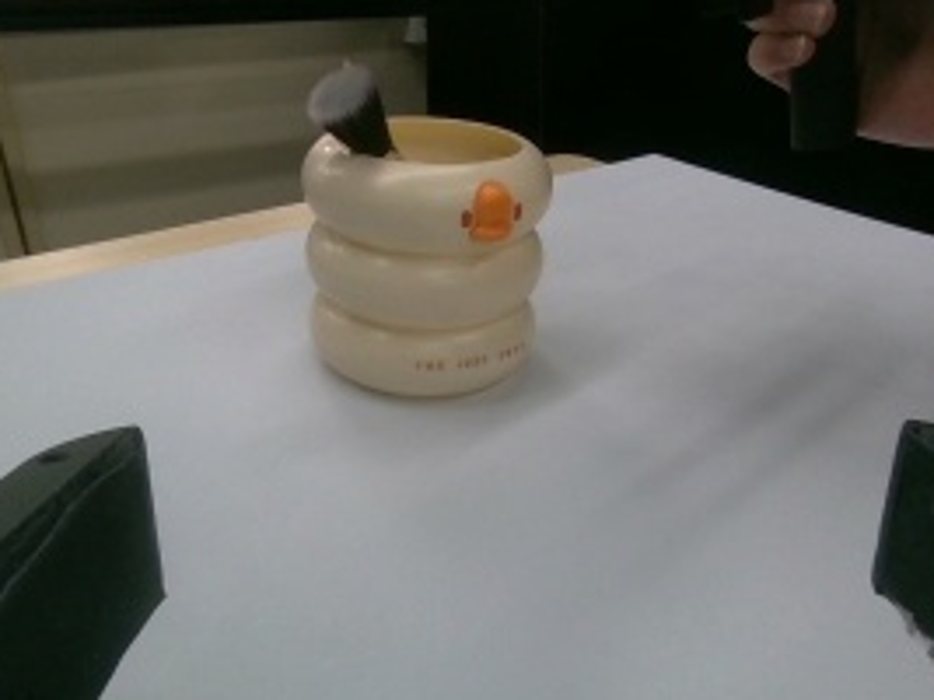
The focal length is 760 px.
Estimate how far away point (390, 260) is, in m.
0.291
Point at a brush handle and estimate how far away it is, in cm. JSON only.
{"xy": [823, 78], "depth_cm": 28.9}
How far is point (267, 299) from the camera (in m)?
0.403
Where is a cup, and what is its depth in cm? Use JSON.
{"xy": [421, 236], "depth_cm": 28.1}
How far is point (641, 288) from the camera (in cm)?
43.8
